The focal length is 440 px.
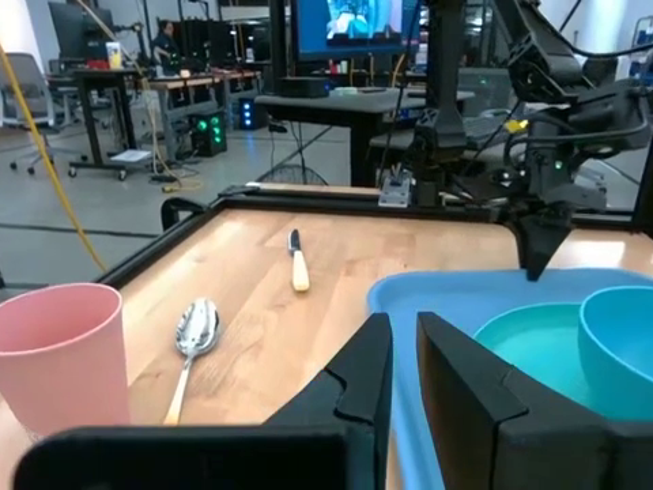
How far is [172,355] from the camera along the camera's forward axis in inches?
16.79

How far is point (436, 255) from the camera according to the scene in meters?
0.63

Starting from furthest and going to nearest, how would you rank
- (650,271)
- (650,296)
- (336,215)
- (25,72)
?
(25,72), (336,215), (650,271), (650,296)

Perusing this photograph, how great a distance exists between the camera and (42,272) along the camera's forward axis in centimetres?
274.4

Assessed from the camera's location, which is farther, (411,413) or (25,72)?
(25,72)

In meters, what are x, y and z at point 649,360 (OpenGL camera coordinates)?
(0.260, -0.093, -0.334)

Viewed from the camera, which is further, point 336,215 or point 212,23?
point 212,23

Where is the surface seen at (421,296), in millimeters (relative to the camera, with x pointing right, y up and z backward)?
(111, -60, -510)

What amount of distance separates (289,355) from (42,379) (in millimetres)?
204

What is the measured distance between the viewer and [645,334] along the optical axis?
0.34m

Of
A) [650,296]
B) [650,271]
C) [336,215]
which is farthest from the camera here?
[336,215]

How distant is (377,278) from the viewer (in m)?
0.57

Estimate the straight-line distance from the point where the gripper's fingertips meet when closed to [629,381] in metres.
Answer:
0.23

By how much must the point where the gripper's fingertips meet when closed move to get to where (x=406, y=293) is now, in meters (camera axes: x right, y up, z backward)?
(0.076, -0.036, -0.403)

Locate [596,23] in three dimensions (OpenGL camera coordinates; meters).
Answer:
(2.572, 2.108, -4.009)

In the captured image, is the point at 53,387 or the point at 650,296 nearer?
the point at 53,387

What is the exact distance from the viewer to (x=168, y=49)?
4.84 m

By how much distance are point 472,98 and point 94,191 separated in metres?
3.63

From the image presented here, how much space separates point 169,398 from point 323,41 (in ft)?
3.57

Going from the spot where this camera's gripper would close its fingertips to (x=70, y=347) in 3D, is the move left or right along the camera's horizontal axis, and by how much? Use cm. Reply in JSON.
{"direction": "left", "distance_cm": 16.6}

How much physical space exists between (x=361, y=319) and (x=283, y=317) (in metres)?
0.09

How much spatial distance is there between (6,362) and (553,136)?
20.89 inches

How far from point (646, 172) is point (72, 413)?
0.80 meters

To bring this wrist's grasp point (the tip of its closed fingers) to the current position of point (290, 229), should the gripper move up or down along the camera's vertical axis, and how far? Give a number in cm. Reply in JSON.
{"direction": "up", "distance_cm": 4.6}

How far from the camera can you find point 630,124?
1.440ft

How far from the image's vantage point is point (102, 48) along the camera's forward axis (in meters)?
4.58

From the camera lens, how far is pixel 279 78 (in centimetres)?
129.6
